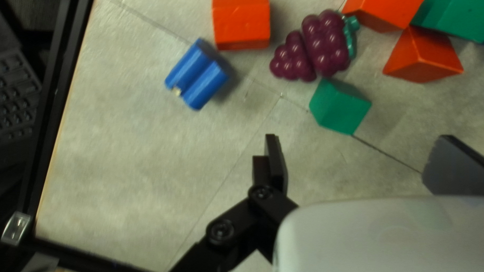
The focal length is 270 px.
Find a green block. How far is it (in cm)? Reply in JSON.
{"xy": [339, 107], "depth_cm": 21.4}
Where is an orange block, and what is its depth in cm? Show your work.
Position in the image: (242, 24)
Opposite edges: (212, 25), (270, 25)
Size in the image = 270 - 212 = 58 px
Actual size: about 4.0 cm
Depth = focal length * actual size / size in the image = 270 * 4.0 / 58 = 18.6 cm
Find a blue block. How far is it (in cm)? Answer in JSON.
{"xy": [197, 77], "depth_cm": 20.7}
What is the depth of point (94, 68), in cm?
23.7
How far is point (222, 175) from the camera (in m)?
0.295
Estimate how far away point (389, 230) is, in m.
0.071
